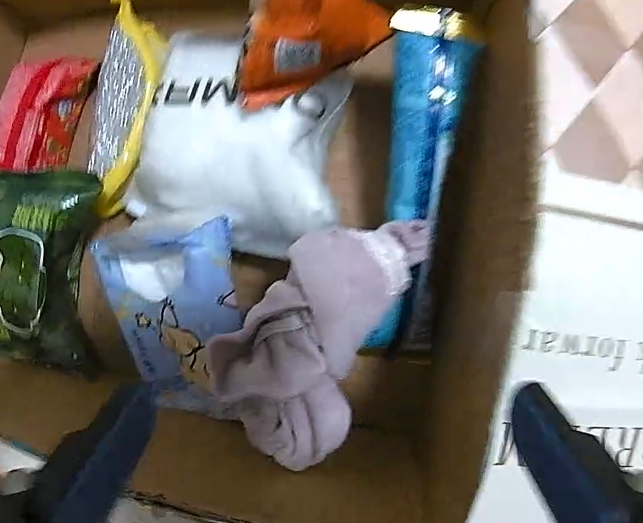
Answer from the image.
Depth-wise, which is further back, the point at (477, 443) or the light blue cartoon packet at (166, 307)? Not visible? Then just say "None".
the light blue cartoon packet at (166, 307)

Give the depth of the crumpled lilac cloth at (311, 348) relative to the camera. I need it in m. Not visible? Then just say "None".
0.168 meters

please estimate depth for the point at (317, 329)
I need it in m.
0.167 meters

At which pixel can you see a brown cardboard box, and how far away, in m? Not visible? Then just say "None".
(497, 169), 0.169 meters

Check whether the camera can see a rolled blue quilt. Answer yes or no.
no

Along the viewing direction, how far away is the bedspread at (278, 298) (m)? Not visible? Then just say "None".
None

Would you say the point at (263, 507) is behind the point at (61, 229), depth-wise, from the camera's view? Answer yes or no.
no

